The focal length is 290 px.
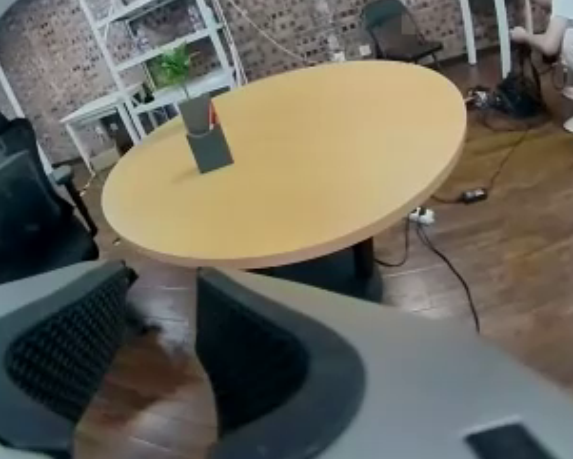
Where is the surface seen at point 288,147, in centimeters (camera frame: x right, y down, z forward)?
(1.0, -17.5, 63.5)

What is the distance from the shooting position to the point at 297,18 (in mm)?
2114

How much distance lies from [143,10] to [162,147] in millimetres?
1993

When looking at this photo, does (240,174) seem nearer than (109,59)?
Yes

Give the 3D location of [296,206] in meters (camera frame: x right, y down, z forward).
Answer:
(0.016, -0.036, 0.486)

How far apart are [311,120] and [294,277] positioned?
72.8cm

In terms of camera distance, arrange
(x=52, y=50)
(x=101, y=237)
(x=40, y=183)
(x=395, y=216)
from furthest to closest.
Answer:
(x=52, y=50), (x=101, y=237), (x=40, y=183), (x=395, y=216)

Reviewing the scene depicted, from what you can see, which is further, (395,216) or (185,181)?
(185,181)

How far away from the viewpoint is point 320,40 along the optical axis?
226.3 centimetres

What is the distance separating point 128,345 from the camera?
1.123 meters

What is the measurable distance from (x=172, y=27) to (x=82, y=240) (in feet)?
7.279

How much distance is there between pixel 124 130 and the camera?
8.785 ft

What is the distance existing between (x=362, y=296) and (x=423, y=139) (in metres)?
0.735

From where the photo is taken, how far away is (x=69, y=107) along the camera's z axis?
2.550 metres

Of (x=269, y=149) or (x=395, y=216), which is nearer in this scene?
(x=395, y=216)

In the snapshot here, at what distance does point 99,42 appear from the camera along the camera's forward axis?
1626 mm

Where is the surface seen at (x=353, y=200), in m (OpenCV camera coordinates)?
(0.101, -0.040, 0.464)

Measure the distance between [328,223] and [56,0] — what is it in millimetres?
3516

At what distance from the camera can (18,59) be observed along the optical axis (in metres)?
2.022

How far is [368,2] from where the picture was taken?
2.074 m

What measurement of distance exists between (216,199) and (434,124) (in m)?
0.444

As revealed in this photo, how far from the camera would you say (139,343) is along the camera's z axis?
1.133 m

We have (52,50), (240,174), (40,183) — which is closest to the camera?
(240,174)
